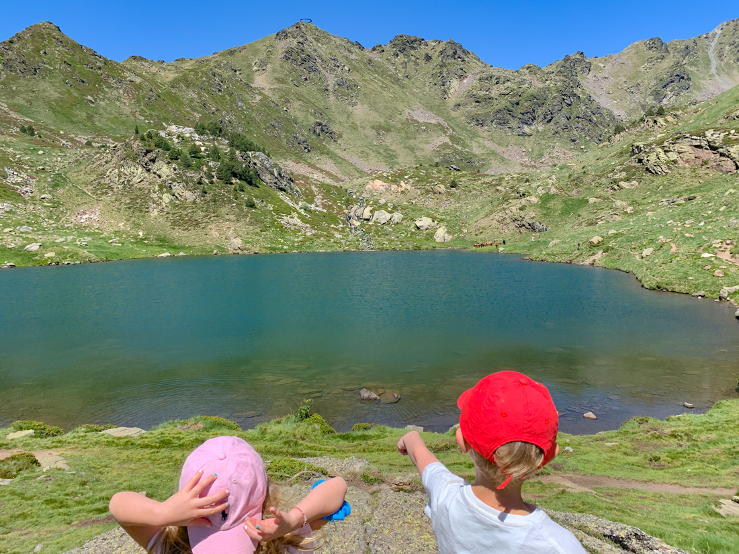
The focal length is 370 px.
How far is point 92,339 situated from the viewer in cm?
3291

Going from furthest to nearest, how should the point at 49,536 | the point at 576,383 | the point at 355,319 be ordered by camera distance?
the point at 355,319 → the point at 576,383 → the point at 49,536

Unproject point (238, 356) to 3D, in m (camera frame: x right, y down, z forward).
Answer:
(-10.28, 6.25, 29.28)

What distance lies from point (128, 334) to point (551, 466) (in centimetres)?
3538

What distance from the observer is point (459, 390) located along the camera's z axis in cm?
2370

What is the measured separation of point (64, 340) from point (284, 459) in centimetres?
3051

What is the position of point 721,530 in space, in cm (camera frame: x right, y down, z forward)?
(846, 609, 900)

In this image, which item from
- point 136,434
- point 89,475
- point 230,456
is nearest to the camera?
point 230,456

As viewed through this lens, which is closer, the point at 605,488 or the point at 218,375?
the point at 605,488

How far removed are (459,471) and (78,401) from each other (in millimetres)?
22302

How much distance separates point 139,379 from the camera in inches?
997

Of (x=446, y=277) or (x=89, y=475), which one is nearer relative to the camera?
(x=89, y=475)

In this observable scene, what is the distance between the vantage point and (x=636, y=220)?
78.6 metres

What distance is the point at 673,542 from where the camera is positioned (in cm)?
814

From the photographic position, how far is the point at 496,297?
4806cm

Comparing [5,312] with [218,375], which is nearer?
[218,375]

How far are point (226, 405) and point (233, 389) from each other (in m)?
2.03

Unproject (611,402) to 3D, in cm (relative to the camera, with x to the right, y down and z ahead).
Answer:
(1438, 748, 2228)

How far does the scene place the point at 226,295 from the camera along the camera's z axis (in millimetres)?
49719

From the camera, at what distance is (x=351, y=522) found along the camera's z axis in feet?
30.7

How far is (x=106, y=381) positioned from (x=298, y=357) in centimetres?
1272

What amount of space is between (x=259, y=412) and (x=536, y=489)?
14.9 m

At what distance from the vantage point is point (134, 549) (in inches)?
307
